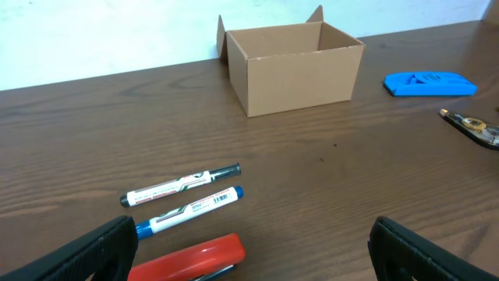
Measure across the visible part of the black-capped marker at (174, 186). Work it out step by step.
Real size ≈ 13.8 cm
Edges: (121, 201), (240, 169)
Apparent size = √((240 − 121)² + (201 − 169)²) = 123 px
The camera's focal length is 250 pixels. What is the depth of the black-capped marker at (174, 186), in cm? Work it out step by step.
Distance = focal length × real size / apparent size = 250 × 13.8 / 123 = 28.0 cm
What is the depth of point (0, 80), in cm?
48.4
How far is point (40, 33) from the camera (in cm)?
46.2
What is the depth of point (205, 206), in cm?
27.0
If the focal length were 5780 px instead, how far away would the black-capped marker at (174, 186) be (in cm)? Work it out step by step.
Distance = focal length × real size / apparent size = 5780 × 13.8 / 123 = 648.5 cm
